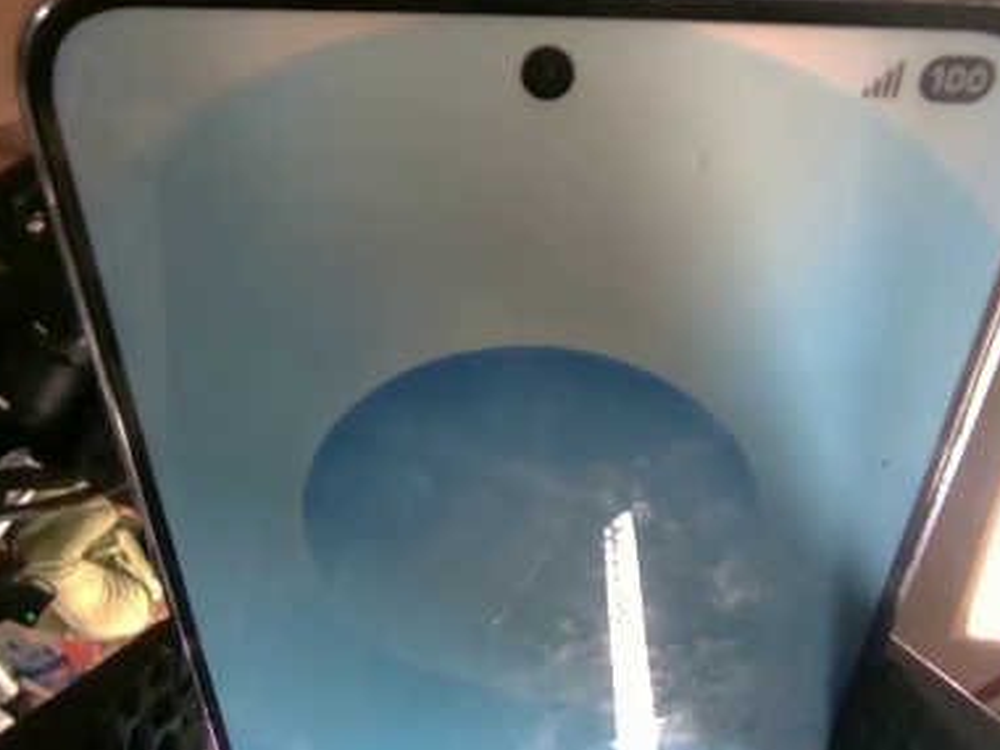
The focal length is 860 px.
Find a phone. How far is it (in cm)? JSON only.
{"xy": [551, 256], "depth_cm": 6.2}
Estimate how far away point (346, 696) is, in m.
0.087
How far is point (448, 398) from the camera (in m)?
0.068
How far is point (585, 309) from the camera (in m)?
0.064
